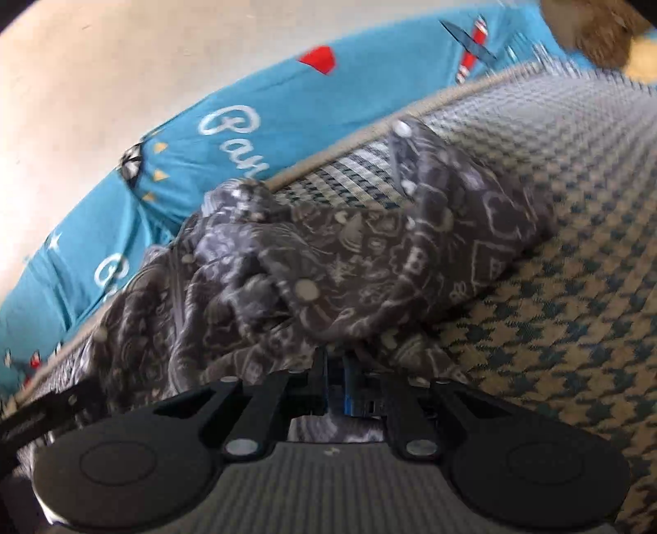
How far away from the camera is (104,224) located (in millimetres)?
378

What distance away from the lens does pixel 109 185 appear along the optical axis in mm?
364

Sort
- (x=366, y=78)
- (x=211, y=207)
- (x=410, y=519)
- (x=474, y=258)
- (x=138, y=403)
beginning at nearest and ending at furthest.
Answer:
(x=410, y=519) < (x=474, y=258) < (x=138, y=403) < (x=211, y=207) < (x=366, y=78)

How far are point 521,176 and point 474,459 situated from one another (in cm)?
28.9

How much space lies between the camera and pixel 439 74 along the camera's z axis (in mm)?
406

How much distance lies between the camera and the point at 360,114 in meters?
0.41

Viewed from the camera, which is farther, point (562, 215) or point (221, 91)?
point (221, 91)

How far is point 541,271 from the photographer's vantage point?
0.585 ft

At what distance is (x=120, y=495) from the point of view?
34mm

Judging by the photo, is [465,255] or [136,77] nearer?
[465,255]

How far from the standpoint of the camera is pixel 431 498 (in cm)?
4.0

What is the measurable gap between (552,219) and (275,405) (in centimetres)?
24.8

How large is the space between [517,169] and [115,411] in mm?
451

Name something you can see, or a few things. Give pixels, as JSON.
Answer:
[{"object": "garment", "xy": [369, 255]}]

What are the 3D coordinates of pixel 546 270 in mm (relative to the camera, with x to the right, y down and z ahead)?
(151, -11, 177)

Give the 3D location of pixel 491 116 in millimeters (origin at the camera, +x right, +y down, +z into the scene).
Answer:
(223, -234, 334)

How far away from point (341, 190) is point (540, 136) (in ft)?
0.83

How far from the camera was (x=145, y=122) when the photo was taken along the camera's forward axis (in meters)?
0.41
